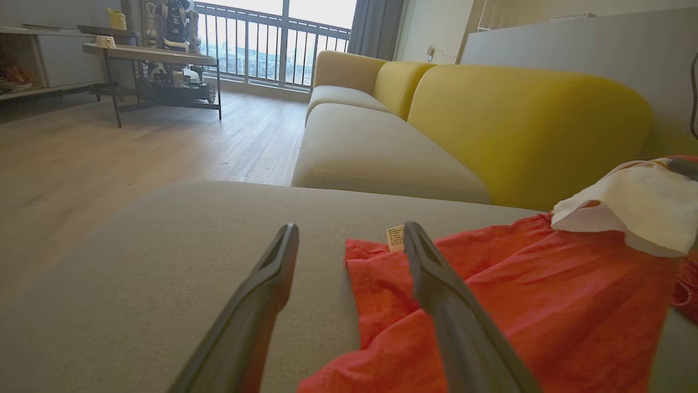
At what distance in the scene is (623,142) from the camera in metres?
0.667

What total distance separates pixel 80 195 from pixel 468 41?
219.5 centimetres

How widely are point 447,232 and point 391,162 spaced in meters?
0.391

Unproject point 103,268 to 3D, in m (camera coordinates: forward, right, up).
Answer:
(0.265, -0.255, -0.063)

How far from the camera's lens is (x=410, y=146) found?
96.3cm

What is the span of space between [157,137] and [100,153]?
1.170 ft

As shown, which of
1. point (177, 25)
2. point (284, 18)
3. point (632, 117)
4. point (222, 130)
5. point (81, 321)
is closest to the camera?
point (81, 321)

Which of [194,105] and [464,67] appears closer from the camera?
[464,67]

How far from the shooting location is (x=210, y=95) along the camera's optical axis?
2.622 meters

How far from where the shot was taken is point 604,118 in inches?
25.31

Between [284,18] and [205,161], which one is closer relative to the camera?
[205,161]

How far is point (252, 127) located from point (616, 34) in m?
2.140

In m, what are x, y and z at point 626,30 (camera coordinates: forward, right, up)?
(0.745, 0.832, 0.536)

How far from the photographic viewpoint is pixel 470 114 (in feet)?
3.273

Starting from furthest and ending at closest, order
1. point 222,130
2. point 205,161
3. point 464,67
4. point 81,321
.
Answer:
point 222,130 → point 205,161 → point 464,67 → point 81,321

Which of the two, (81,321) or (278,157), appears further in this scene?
(278,157)

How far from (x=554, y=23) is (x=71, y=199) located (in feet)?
6.568

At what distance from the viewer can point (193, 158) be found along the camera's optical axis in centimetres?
144.6

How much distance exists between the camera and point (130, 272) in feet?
0.867

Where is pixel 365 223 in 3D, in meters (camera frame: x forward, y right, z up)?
(0.394, 0.022, -0.022)

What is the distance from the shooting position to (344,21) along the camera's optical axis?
3.436 metres

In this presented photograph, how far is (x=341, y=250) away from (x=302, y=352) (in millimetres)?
133

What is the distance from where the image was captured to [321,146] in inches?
32.20
